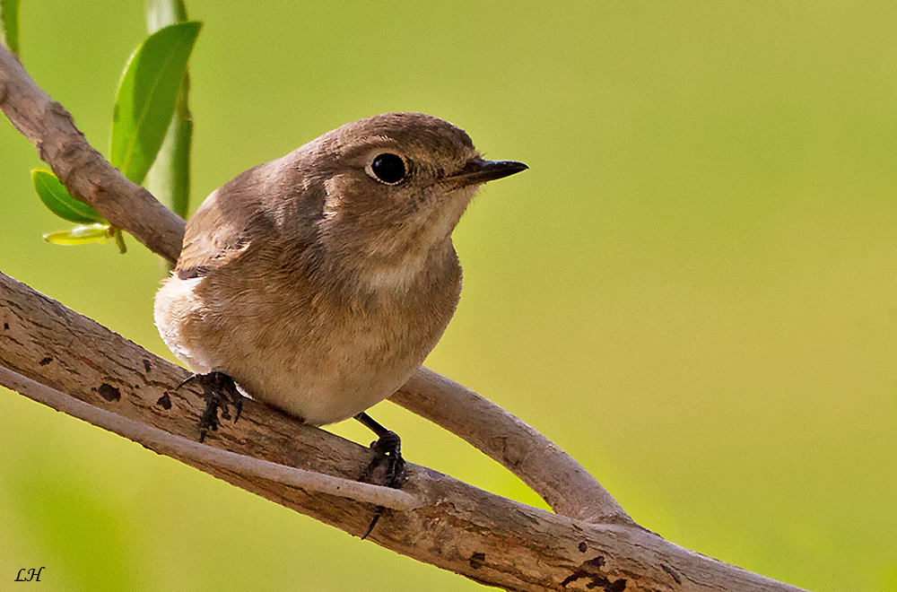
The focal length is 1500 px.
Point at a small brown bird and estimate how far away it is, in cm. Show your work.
Position in the image: (327, 271)
Opposite edges: (202, 429), (467, 138)
Apparent span = sqrt((467 - 202)**2 + (429 - 138)**2) = 394 px
Real span ~ 6.6 cm
Distance = focal length * real span / apparent span = 1500 * 6.6 / 394 = 25.1 cm
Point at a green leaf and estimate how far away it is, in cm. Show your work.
Position in the image: (149, 98)
Opposite edges: (122, 173), (176, 24)
Apparent span = sqrt((176 - 122)**2 + (173 - 24)**2) = 158 px
Real span ~ 2.9 cm
Distance = focal length * real span / apparent span = 1500 * 2.9 / 158 = 27.5 cm
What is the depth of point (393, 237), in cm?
25.3
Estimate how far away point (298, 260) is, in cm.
25.1
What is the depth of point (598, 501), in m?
0.282
